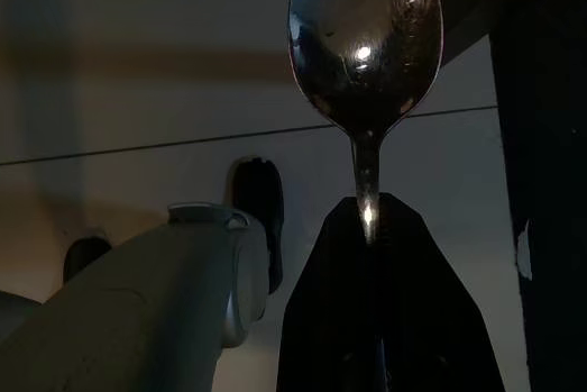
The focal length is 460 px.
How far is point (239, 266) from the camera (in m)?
0.282
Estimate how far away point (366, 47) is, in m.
0.106
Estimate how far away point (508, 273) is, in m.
0.645
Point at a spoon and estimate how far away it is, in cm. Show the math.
Position in the image: (365, 19)
Opposite edges: (292, 68), (439, 68)
Size in the image = 439 - 292 = 147 px
Physical size ≈ 3.5 cm
Depth = focal length × physical size / size in the image = 460 × 3.5 / 147 = 11.0 cm
